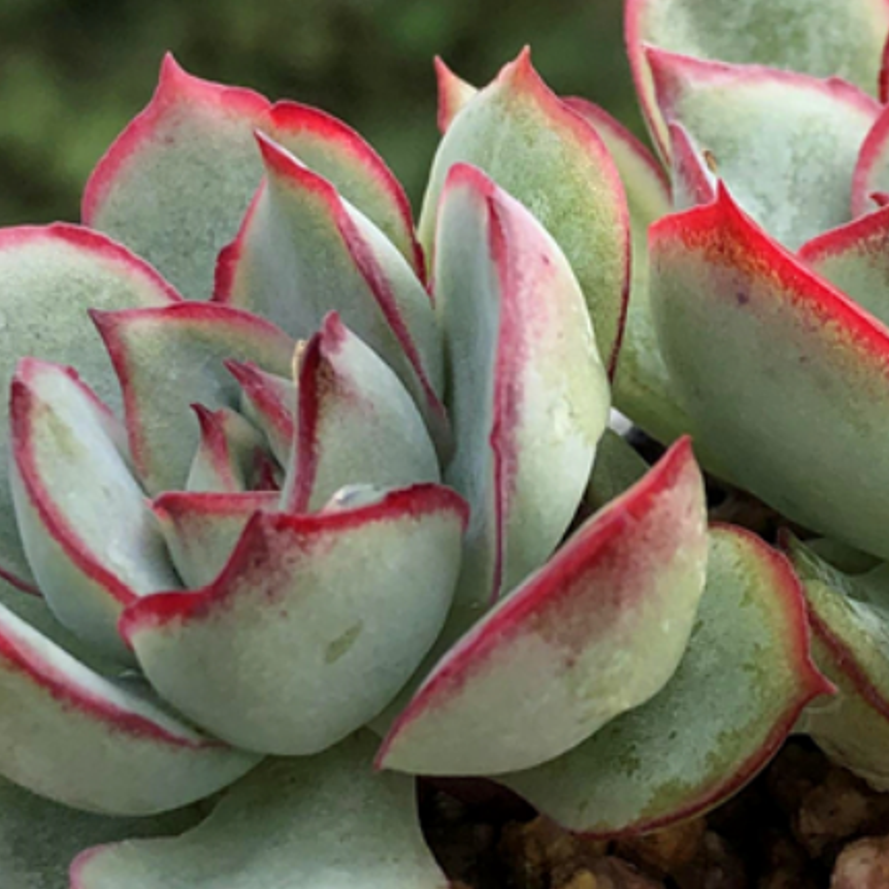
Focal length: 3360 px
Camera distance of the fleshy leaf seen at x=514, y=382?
0.22 m

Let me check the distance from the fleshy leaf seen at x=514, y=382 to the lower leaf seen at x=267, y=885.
0.04 m

